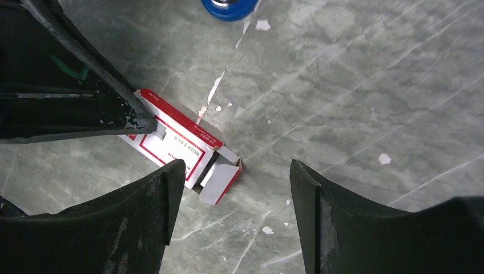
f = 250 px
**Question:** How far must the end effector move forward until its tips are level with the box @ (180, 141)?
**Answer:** 2 centimeters

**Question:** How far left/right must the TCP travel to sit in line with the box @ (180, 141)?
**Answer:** 4 centimeters left

